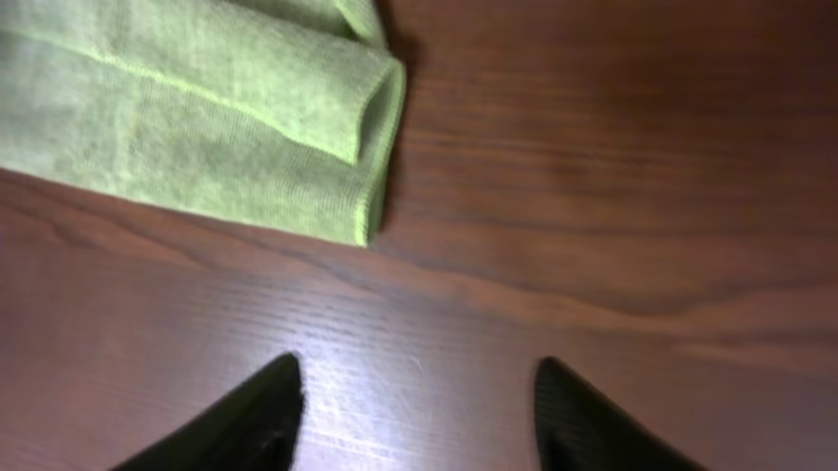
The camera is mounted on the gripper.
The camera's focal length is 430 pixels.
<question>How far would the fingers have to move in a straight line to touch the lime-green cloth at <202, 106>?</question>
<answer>approx. 19.3cm</answer>
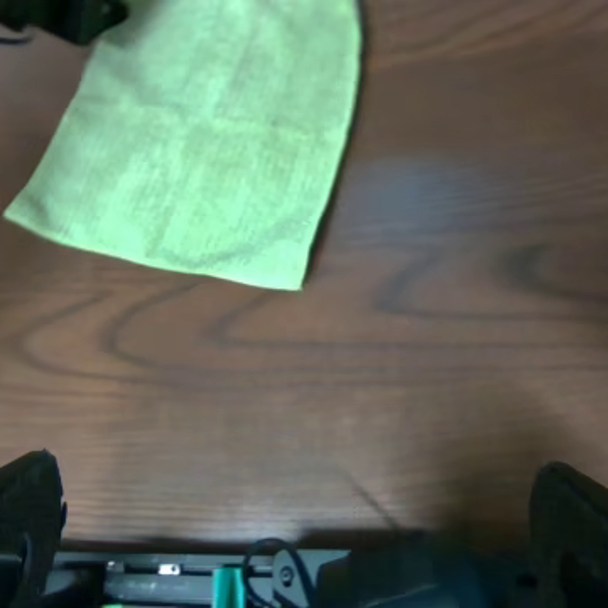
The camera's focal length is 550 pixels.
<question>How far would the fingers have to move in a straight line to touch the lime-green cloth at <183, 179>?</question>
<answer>approx. 43.2cm</answer>
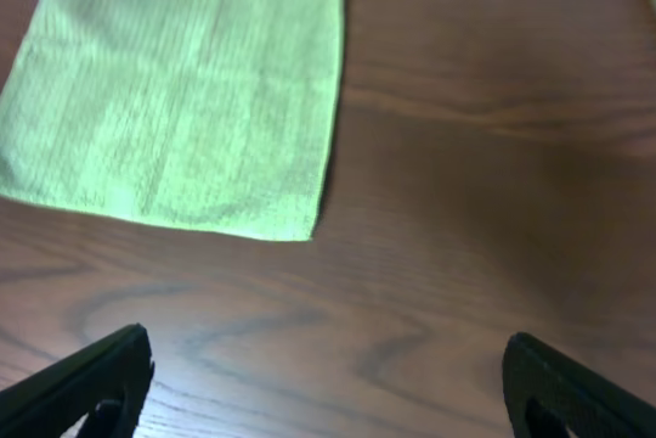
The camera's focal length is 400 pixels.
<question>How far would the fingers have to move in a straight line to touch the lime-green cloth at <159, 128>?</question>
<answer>approx. 30.8cm</answer>
